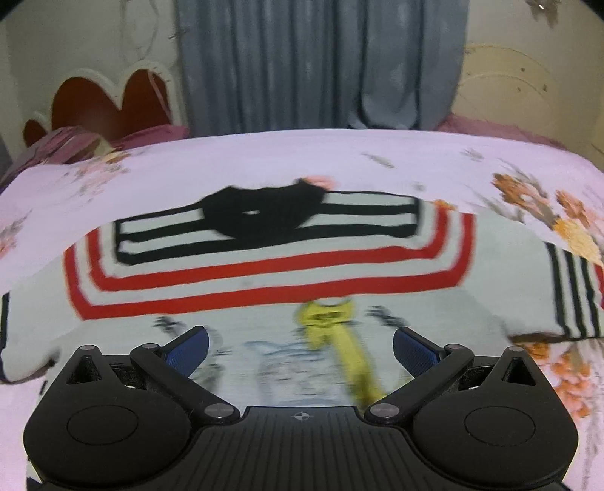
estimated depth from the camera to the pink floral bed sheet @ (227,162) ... 43.9 centimeters
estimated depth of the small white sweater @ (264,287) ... 26.0 centimeters
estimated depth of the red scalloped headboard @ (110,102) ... 120.8 centimeters
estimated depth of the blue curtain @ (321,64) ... 122.9 centimeters
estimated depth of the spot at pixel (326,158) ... 44.5 centimeters
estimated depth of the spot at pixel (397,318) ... 23.0 centimeters
